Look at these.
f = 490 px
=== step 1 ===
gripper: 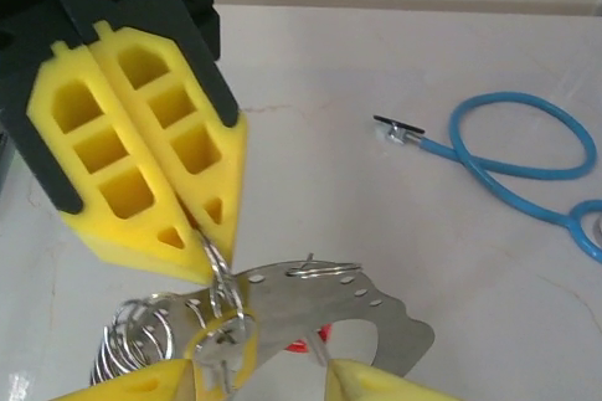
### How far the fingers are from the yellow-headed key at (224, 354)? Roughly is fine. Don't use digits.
thirty-six millimetres

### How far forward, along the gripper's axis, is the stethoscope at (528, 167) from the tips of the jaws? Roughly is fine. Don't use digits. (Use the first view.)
three hundred twenty-six millimetres

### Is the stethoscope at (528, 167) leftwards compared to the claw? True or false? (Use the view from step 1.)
false

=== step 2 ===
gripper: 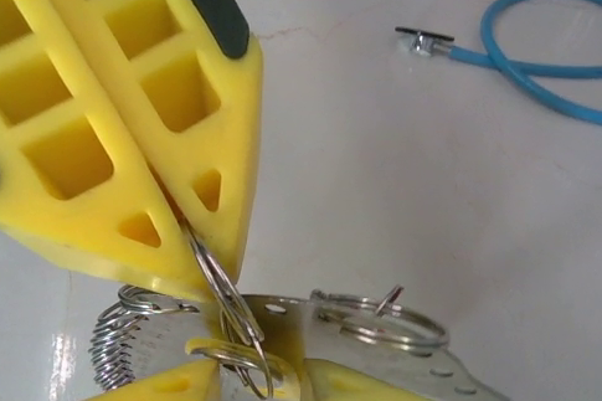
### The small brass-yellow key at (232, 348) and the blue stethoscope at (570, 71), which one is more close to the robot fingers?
the small brass-yellow key

